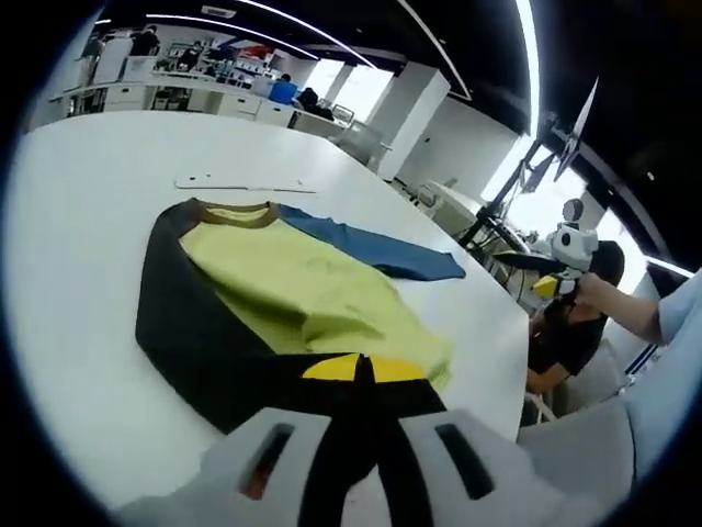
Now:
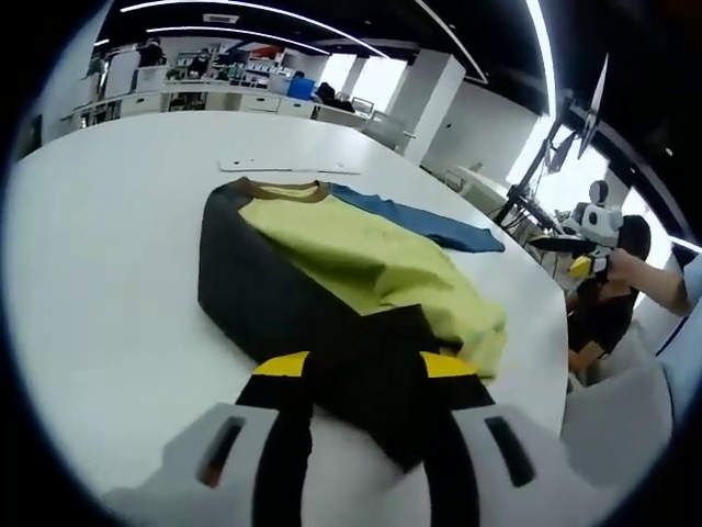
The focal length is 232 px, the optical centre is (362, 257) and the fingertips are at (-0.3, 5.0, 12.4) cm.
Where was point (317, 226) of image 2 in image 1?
[255, 258]
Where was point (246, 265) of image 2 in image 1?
[177, 301]
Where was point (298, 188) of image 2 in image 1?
[249, 210]
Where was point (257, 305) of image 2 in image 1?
[184, 346]
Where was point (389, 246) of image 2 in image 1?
[331, 279]
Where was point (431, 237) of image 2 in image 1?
[379, 268]
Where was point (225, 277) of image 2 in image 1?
[158, 313]
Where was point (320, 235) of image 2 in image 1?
[254, 270]
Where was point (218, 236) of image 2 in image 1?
[158, 265]
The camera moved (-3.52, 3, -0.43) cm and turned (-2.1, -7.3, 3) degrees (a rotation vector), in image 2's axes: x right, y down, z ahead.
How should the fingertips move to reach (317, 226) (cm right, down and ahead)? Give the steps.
In image 1: (255, 258)
Lens distortion: too large to triangulate
Depth by eye ≈ 24.5 cm
Right of the camera = (x − centre x) × depth / focal length = (317 − 362) × 24.5 / 232 = -4.8 cm
Down from the camera = (y − centre y) × depth / focal length = (226 − 257) × 24.5 / 232 = -3.3 cm
Offset = (right, down, depth) − fingertips = (-4.8, -3.3, 24.5) − (-0.3, 5.0, 12.4) = (-4.5, -8.3, 12.1) cm
Between the fingers? no
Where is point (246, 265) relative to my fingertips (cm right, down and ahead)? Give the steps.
In image 1: (177, 301)
Lens distortion: too large to triangulate
Depth by eye ≈ 16.2 cm
Right of the camera ≈ -8.9 cm
Down from the camera ≈ 0.6 cm
Offset = (right, down, depth) − fingertips = (-8.9, 0.6, 16.2) − (-0.3, 5.0, 12.4) = (-8.6, -4.4, 3.8) cm
Between the fingers? no
